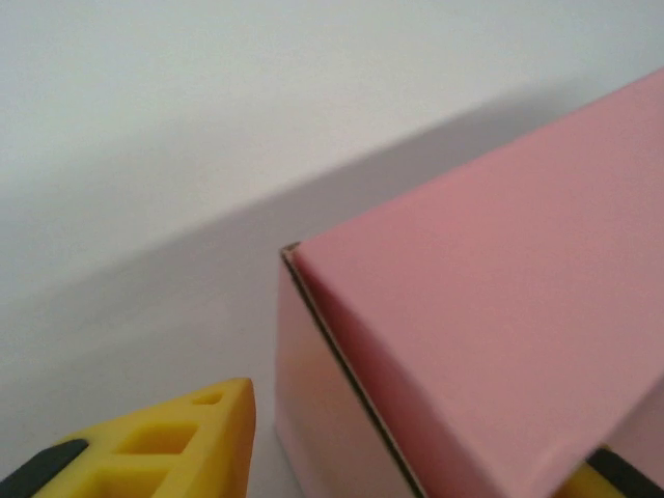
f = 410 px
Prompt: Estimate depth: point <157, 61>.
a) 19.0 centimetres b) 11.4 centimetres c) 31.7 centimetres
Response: a

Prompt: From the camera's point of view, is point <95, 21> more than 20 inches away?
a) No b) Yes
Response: a

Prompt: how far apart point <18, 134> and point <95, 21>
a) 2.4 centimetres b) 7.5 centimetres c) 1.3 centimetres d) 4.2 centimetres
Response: b

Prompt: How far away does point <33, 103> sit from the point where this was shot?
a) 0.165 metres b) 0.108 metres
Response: a

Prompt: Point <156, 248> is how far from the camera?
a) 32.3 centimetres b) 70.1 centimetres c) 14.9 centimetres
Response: c

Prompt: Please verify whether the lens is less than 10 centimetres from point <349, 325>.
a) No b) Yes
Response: b

